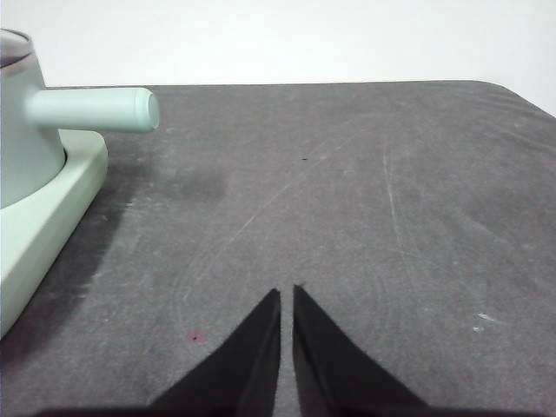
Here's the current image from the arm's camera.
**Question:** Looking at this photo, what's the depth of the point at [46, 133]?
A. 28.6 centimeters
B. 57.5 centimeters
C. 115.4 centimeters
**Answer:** A.

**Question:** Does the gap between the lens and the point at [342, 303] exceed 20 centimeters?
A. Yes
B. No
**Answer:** A.

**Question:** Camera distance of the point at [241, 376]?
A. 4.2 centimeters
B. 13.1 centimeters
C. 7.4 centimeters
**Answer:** C.

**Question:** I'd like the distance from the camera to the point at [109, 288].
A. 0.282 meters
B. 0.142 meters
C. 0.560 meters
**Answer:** A.

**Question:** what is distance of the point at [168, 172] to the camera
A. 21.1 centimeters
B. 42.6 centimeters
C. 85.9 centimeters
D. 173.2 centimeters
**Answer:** B.

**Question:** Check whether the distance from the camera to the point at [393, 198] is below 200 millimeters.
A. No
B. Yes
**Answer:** A.

